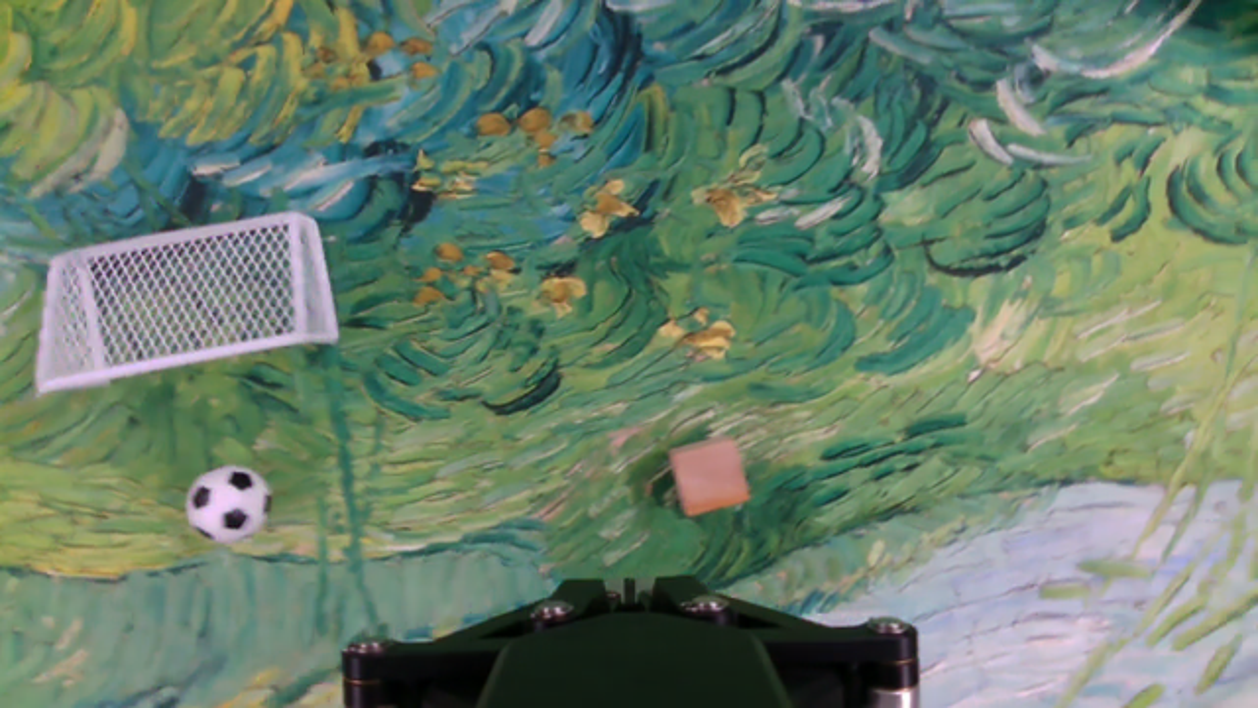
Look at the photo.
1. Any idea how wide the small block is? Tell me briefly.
The small block: about 1.2 inches.
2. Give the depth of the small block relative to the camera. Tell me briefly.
Looks like 16.4 inches.
